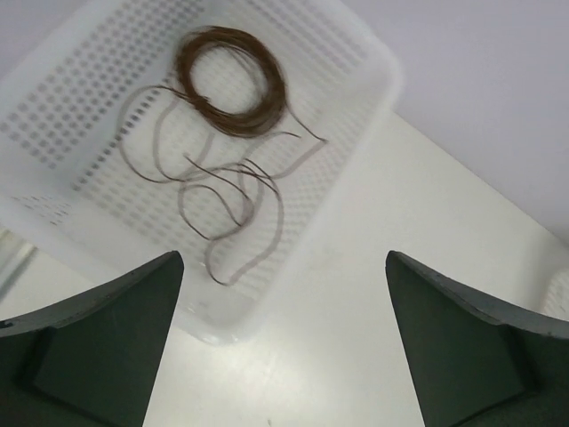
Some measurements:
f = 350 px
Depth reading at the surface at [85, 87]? 31.7 cm
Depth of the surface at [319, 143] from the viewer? 41.6 cm
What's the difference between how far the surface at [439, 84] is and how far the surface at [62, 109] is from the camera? 10.8 cm
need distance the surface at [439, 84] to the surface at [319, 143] 16.1 cm
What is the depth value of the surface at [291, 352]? 39.8 cm
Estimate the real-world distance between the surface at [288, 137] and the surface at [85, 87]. 22.1 cm
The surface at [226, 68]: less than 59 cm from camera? Yes
